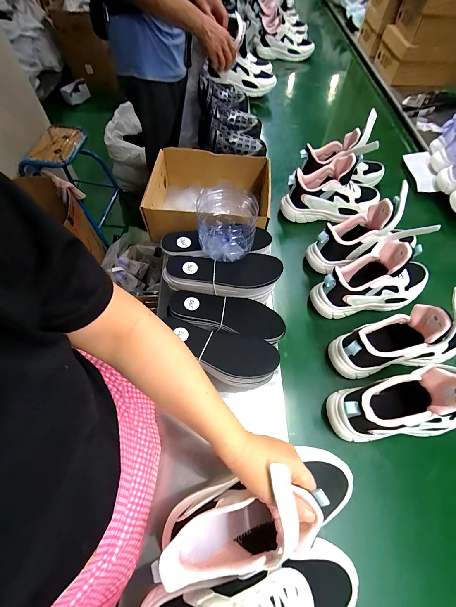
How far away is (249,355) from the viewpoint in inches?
16.98

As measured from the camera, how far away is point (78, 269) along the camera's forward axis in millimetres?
201

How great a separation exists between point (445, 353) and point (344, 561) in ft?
1.248

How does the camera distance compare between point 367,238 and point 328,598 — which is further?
point 367,238

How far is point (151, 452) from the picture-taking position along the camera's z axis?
1.116 ft

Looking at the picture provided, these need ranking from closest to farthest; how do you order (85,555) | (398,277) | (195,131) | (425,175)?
(85,555) < (398,277) < (425,175) < (195,131)

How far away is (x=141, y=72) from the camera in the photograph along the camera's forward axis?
37.04 inches

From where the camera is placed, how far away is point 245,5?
5.445 feet

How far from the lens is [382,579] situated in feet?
1.159

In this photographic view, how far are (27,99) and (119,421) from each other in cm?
177.8

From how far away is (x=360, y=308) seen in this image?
55.2 cm

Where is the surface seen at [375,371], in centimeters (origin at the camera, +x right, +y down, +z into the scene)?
(27.5, 12.8, 48.4)

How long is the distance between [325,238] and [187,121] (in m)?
1.073

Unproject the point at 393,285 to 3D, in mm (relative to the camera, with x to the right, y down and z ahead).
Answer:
(332, -35, 529)

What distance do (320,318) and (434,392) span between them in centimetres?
23.6

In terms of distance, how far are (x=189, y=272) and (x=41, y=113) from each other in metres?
1.602

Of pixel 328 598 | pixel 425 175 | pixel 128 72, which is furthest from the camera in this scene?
pixel 128 72

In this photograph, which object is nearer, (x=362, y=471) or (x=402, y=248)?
(x=362, y=471)

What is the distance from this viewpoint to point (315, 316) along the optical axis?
1.893ft

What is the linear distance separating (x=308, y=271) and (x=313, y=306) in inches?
3.84

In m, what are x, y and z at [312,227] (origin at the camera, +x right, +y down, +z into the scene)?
(0.231, -0.205, 0.733)

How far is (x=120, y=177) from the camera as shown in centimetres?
176.8

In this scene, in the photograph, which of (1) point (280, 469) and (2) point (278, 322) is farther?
(2) point (278, 322)
